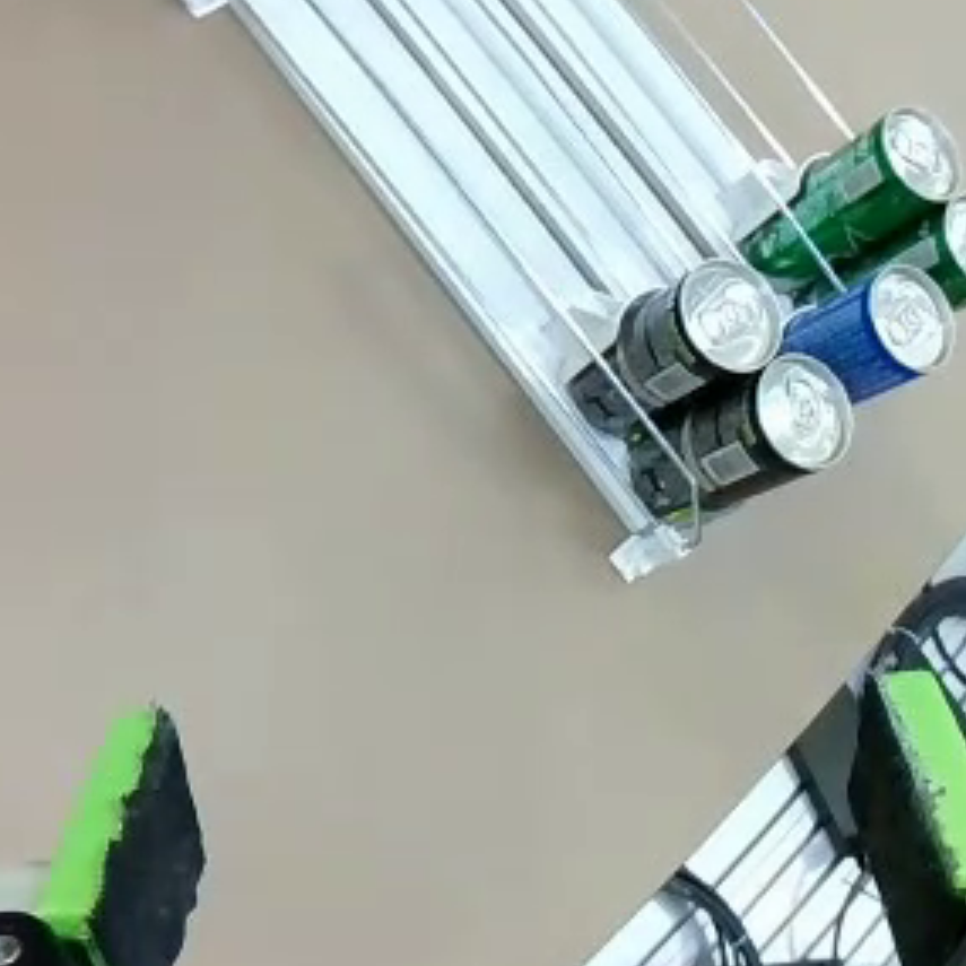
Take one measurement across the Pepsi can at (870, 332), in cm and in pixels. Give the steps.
Real span ≈ 4.8 cm
Edge pixels: (848, 291), (898, 384)
Span in the image = √((898 - 848)² + (384 - 291)²) = 106 px
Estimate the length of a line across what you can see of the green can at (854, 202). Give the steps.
Real span ≈ 5.6 cm
Edge pixels: (820, 161), (889, 245)
Span in the image = √((889 - 820)² + (245 - 161)²) = 109 px
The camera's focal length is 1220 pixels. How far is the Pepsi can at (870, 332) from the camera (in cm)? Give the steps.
Depth = focal length · real span / span in the image = 1220 · 4.8 / 106 = 55.2 cm
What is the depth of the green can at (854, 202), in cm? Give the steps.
Depth = focal length · real span / span in the image = 1220 · 5.6 / 109 = 62.7 cm
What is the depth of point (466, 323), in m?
0.612
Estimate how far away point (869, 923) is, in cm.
76.9
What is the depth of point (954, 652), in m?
0.860
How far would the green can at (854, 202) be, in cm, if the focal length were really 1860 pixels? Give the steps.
Depth = focal length · real span / span in the image = 1860 · 5.6 / 109 = 95.6 cm
